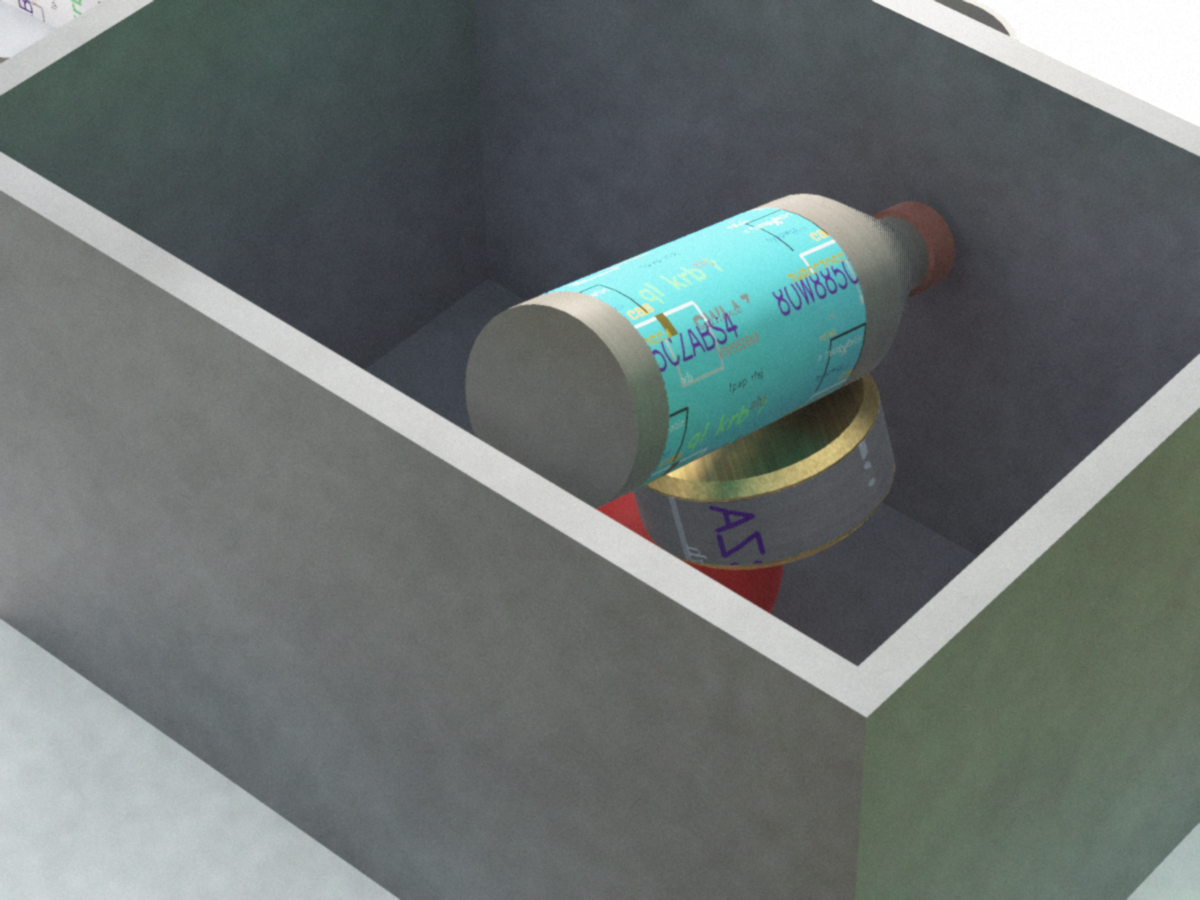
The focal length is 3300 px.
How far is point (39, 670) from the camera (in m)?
1.157
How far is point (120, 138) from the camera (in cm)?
109.1
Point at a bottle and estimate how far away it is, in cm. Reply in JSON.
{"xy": [699, 340], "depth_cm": 95.7}
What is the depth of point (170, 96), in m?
1.101
